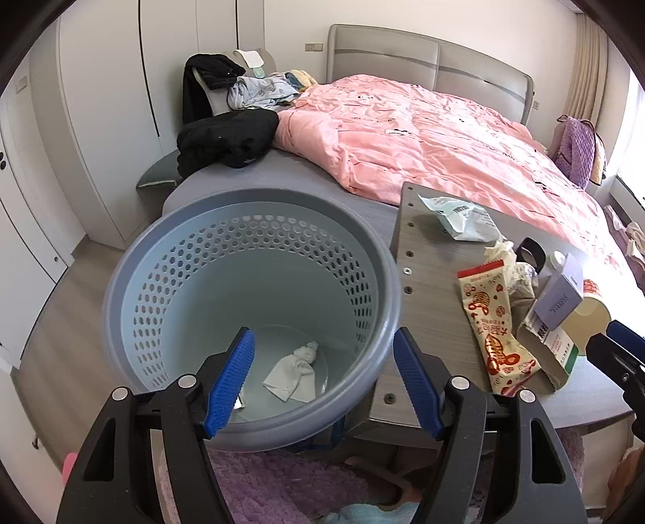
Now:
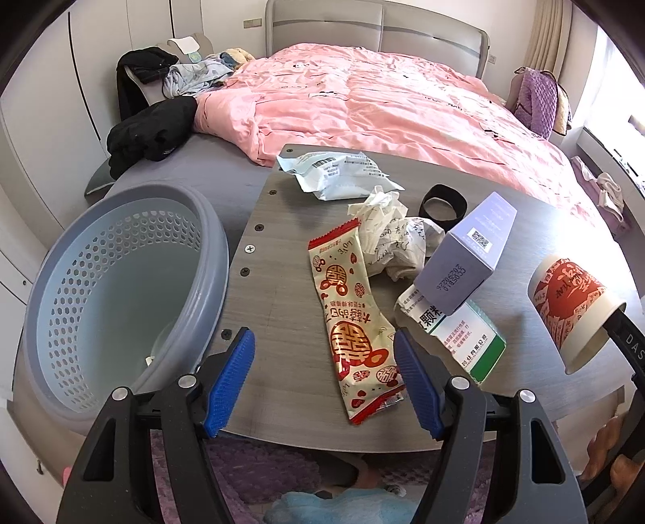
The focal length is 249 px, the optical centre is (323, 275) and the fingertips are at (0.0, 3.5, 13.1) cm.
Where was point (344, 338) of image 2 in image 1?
[493, 345]
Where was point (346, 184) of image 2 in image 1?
[469, 229]
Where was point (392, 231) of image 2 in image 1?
[516, 272]
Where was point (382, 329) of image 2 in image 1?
[511, 340]
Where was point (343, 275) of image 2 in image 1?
[486, 300]
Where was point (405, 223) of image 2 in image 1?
[522, 266]
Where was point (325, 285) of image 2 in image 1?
[472, 307]
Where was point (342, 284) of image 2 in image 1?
[485, 307]
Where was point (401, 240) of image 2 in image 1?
[523, 278]
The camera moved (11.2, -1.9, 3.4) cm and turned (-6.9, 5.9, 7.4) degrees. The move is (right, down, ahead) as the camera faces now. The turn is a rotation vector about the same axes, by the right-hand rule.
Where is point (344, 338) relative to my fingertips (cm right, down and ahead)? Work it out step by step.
Same point in image 1: (493, 345)
Lens distortion: too large to triangulate
Estimated depth ≈ 14.6 cm
Right of the camera = (x − centre x) × depth ÷ focal length = (344 − 323) × 14.6 ÷ 249 = 1.2 cm
Down from the camera = (y − centre y) × depth ÷ focal length = (338 − 275) × 14.6 ÷ 249 = 3.7 cm
From the fingertips = (right, down, depth) − fingertips = (1.2, 3.7, 14.6) − (0.0, 3.5, 13.1) = (1.2, 0.2, 1.5) cm
Between the fingers? maybe
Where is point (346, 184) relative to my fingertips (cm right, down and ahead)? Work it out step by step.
Same point in image 1: (469, 229)
Lens distortion: too large to triangulate
Estimated depth ≈ 22.1 cm
Right of the camera ≈ 2.1 cm
Down from the camera ≈ -8.5 cm
From the fingertips = (right, down, depth) − fingertips = (2.1, -8.5, 22.1) − (0.0, 3.5, 13.1) = (2.1, -12.0, 9.0) cm
Between the fingers? no
